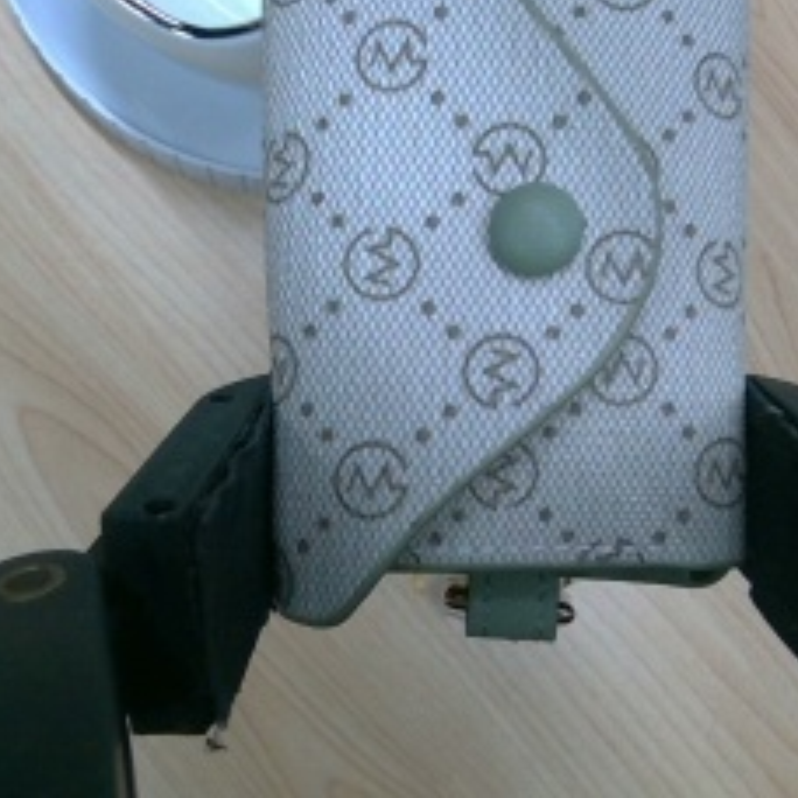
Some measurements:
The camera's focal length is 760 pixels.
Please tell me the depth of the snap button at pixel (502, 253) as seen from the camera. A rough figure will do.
8 centimetres
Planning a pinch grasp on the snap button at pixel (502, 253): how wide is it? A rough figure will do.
1 centimetre
